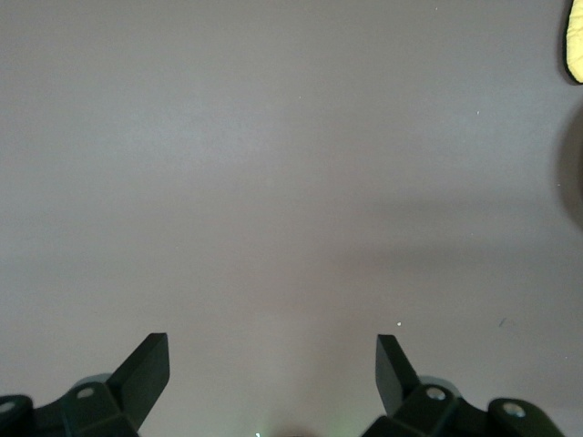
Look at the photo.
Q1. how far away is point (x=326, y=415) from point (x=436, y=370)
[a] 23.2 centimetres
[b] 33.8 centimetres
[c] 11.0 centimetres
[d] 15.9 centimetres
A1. [a] 23.2 centimetres

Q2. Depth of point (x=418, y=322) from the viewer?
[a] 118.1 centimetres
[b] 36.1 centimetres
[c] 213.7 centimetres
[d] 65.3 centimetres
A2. [d] 65.3 centimetres

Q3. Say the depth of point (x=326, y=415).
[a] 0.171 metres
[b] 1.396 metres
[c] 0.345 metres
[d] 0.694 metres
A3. [d] 0.694 metres

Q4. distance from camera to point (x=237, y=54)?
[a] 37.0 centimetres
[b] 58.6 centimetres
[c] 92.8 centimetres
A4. [b] 58.6 centimetres

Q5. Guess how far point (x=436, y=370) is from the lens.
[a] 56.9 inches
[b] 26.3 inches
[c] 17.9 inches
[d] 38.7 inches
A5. [b] 26.3 inches

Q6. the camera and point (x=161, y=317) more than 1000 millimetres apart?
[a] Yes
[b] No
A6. [b] No

